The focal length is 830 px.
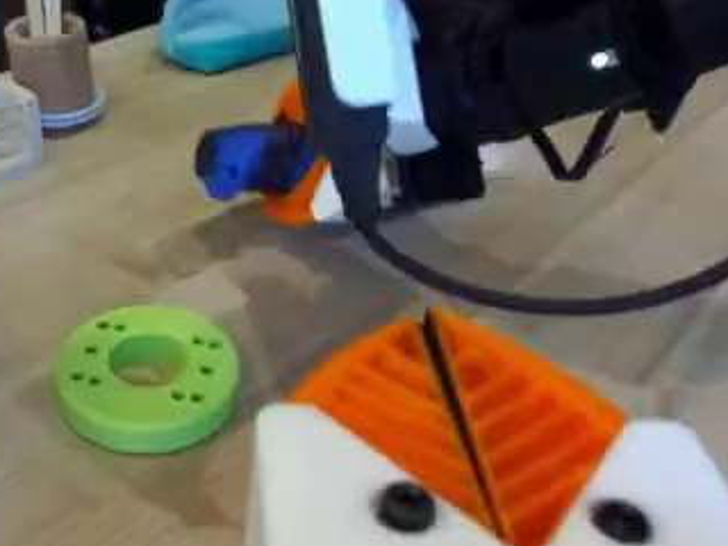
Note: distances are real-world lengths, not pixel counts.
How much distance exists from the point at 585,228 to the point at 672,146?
0.163 meters

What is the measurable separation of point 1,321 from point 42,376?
0.163 feet

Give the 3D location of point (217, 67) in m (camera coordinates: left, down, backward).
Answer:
(0.126, -0.177, -0.707)

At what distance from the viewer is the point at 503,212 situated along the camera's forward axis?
0.580m

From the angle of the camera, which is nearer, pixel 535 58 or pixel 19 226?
pixel 535 58

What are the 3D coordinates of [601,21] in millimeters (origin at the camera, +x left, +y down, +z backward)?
(-96, -104, -373)

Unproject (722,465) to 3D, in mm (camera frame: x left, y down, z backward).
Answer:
(-163, 90, -417)

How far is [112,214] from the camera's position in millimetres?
514

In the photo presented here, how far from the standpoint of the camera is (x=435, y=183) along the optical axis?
0.445 meters

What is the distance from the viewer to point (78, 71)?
1.908 ft

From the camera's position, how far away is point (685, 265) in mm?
557

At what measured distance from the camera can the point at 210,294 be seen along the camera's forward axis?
0.463 m

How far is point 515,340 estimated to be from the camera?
0.472 metres

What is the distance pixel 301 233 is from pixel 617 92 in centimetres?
21.1

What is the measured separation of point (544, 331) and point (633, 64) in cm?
15.9

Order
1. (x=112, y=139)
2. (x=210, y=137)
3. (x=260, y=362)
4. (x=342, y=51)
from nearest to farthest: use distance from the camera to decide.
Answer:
1. (x=342, y=51)
2. (x=260, y=362)
3. (x=210, y=137)
4. (x=112, y=139)

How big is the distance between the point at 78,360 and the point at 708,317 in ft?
1.166

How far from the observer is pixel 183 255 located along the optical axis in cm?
49.0

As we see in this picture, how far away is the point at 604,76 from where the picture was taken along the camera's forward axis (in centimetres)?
38.0

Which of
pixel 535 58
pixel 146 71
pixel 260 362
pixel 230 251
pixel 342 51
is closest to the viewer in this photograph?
pixel 342 51

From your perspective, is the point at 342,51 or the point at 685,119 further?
the point at 685,119
